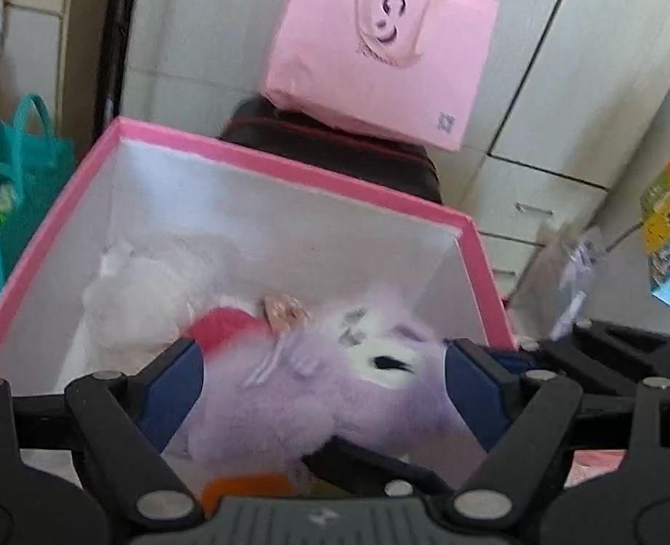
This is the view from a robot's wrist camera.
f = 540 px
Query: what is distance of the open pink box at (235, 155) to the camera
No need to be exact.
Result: about 27 cm
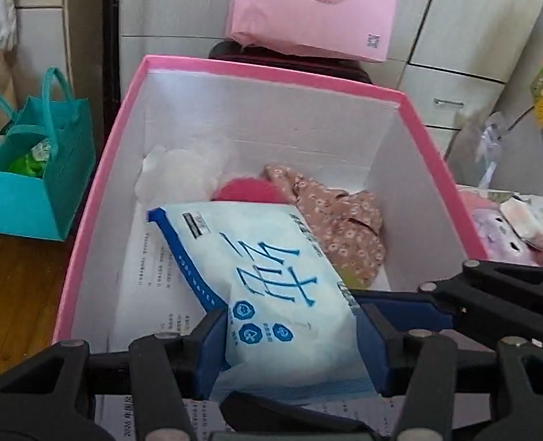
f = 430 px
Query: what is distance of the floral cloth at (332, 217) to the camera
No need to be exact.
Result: about 30 cm
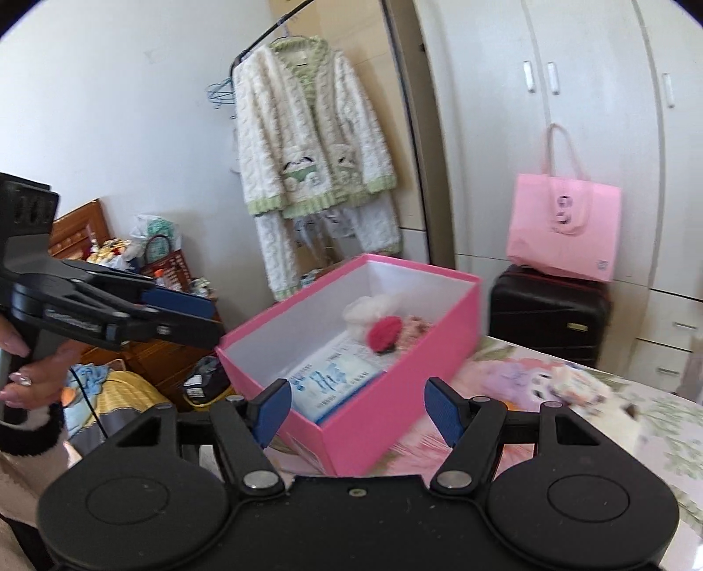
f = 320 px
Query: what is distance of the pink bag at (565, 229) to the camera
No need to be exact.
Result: about 72 cm
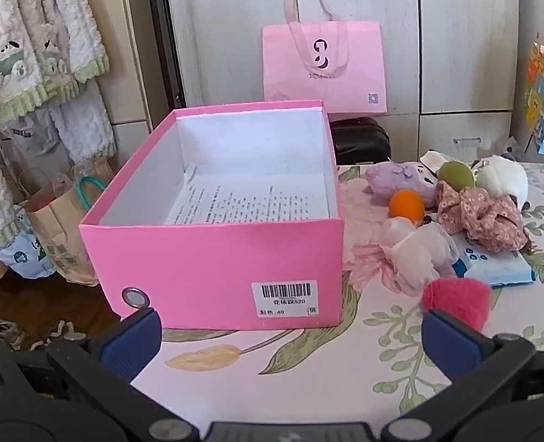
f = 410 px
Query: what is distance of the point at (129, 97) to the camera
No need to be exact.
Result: about 126 cm
